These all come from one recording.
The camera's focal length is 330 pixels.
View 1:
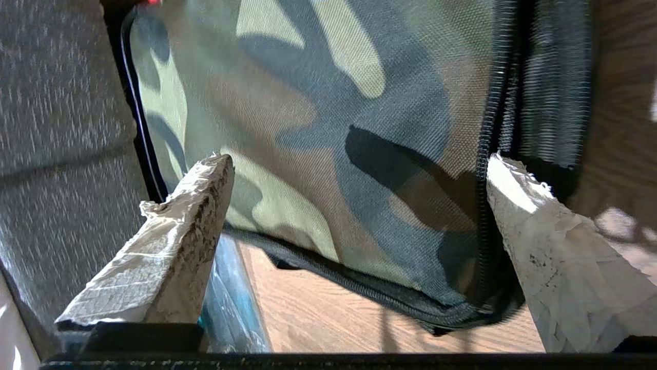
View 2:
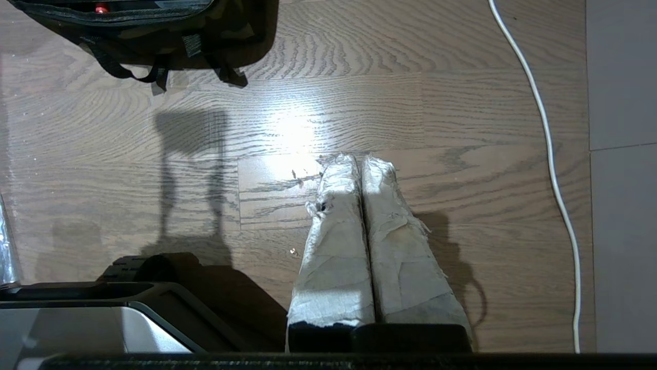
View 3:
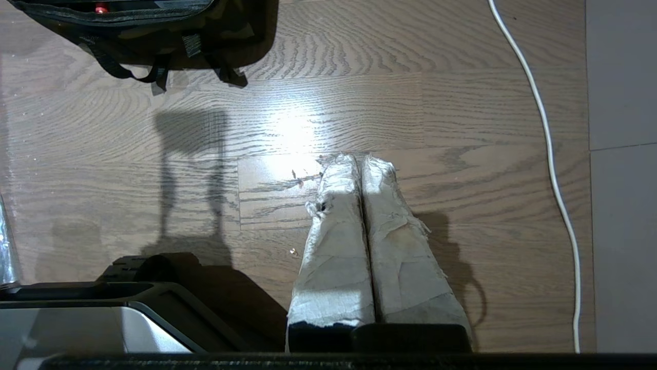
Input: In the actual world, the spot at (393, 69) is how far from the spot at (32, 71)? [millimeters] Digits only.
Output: 654
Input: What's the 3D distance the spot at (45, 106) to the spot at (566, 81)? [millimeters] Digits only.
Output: 918
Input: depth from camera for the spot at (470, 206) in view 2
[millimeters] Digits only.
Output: 562
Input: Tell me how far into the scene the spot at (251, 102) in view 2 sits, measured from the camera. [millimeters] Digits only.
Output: 580
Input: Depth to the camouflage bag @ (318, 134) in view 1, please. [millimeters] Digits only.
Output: 182
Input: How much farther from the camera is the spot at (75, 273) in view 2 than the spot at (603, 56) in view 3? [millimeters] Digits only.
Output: 92
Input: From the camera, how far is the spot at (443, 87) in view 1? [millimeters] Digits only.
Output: 134
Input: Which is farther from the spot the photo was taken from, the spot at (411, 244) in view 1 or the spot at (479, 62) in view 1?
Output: spot at (411, 244) in view 1
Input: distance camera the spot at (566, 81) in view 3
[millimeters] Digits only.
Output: 549
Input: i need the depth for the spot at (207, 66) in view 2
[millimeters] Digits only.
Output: 583
